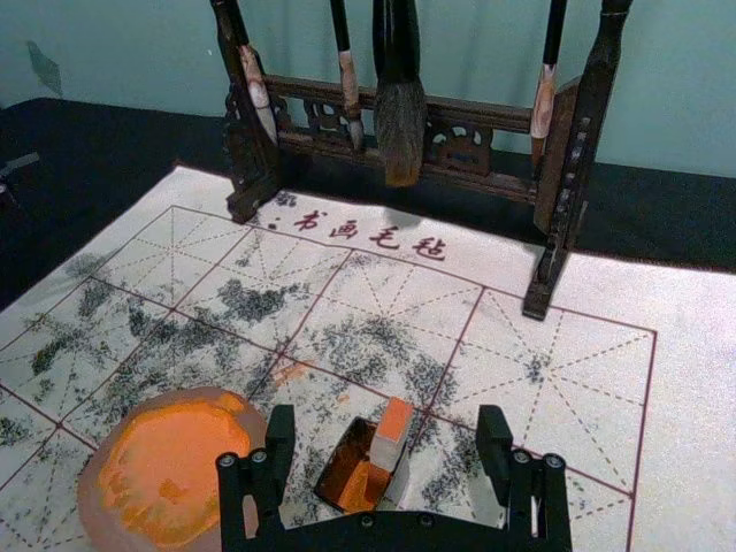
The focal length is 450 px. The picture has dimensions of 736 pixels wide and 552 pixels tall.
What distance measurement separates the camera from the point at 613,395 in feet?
0.774

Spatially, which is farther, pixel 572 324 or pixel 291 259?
pixel 291 259

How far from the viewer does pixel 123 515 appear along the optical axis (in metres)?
0.215

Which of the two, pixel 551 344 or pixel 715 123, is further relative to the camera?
pixel 715 123

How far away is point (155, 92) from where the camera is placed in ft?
1.860

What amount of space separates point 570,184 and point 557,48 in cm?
6.7

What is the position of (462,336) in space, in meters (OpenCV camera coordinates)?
(0.059, 0.036, 0.273)

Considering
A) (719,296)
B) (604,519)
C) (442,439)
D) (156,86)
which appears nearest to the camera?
(604,519)

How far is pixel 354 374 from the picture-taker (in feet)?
0.878

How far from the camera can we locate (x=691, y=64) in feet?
0.990

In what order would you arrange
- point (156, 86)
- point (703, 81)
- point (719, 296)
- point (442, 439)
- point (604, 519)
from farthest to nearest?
point (156, 86) > point (703, 81) > point (719, 296) > point (442, 439) > point (604, 519)

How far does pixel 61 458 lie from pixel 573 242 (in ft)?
1.095

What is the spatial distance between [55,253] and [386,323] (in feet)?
1.027

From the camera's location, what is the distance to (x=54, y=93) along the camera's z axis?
2.206 feet

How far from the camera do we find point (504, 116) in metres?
0.250

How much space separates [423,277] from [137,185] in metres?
0.324

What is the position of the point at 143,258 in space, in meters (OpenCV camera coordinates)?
(-0.185, -0.015, 0.376)

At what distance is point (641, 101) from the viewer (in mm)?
330

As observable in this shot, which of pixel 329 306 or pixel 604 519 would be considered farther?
pixel 329 306

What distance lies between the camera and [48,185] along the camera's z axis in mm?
488

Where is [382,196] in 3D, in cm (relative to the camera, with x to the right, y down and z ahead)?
(1.4, -6.8, 38.2)

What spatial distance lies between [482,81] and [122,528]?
387 mm

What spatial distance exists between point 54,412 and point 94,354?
4.4 centimetres
